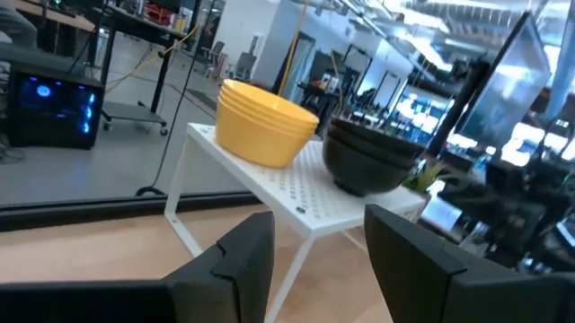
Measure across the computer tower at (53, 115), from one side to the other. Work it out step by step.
Real size ≈ 51.5 cm
Opposite edges: (50, 146), (58, 72)
Size in the image = sqrt((58 - 50)^2 + (146 - 72)^2) = 74 px
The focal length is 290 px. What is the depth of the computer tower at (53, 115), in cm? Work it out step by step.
Depth = focal length * real size / size in the image = 290 * 51.5 / 74 = 201.8 cm
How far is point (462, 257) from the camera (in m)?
0.065
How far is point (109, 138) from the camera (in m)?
2.467
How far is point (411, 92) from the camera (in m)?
3.899
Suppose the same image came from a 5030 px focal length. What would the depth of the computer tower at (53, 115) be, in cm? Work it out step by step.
Depth = focal length * real size / size in the image = 5030 * 51.5 / 74 = 3500.6 cm
